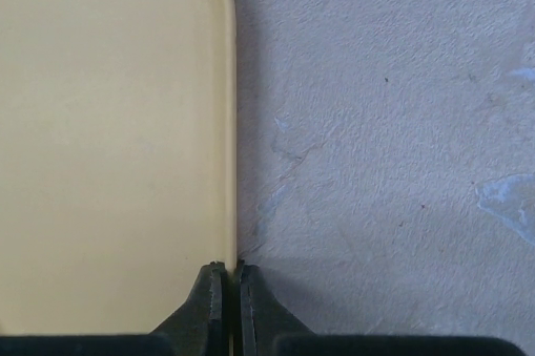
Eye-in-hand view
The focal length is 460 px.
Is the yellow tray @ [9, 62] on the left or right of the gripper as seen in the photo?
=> The answer is left.
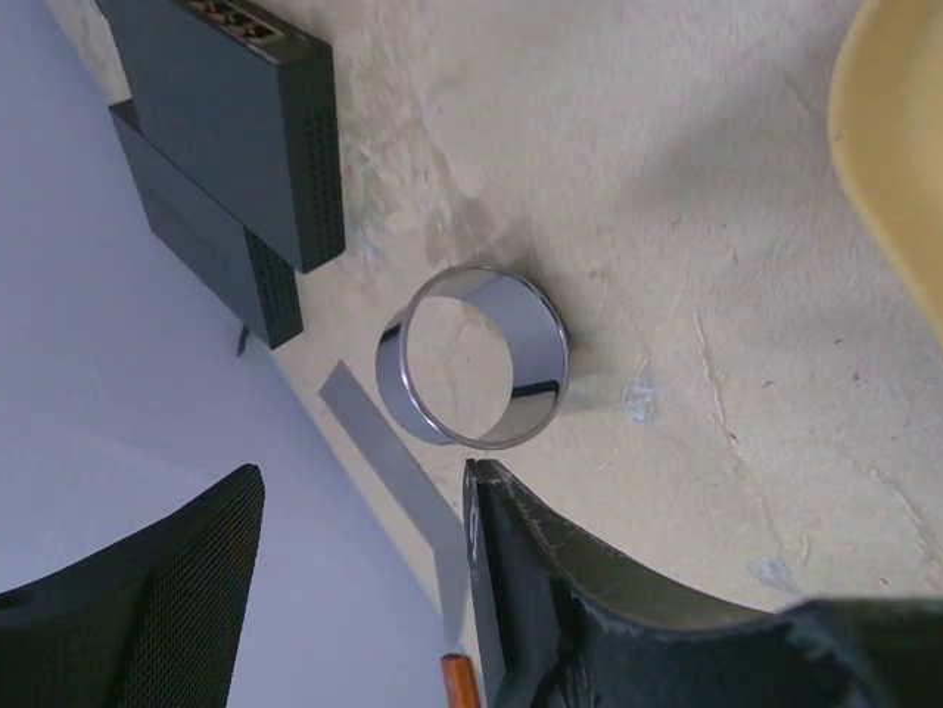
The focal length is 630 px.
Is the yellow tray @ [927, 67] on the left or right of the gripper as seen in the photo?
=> The answer is right.
